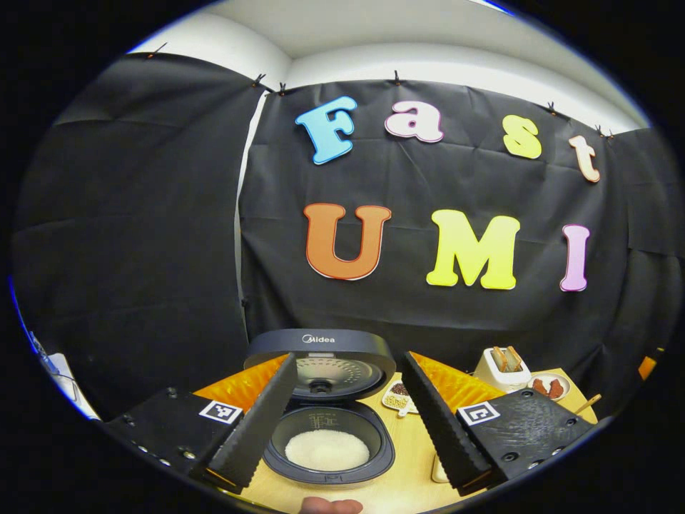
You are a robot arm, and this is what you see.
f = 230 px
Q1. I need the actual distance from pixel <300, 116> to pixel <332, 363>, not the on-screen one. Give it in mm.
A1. 1011 millimetres

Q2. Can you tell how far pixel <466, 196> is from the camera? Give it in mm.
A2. 687 millimetres

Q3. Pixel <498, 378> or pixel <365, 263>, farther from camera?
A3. pixel <365, 263>

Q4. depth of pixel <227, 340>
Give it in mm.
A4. 828 millimetres

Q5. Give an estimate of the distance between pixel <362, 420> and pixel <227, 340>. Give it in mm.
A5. 742 millimetres

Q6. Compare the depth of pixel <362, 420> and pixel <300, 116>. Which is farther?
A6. pixel <300, 116>

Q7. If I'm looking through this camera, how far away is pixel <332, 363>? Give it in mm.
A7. 286 millimetres

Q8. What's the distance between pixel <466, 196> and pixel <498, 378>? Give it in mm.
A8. 658 millimetres

